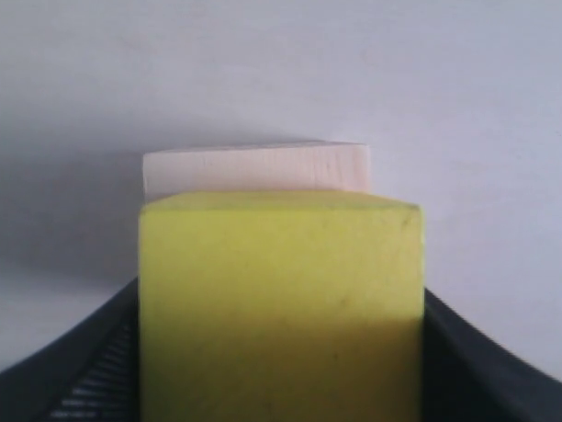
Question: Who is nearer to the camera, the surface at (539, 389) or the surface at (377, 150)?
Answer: the surface at (539, 389)

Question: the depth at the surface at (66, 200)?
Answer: 231 millimetres

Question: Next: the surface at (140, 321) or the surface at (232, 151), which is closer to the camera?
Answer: the surface at (140, 321)

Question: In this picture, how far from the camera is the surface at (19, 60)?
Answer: 218 millimetres

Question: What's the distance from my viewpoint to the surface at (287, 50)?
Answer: 226 millimetres

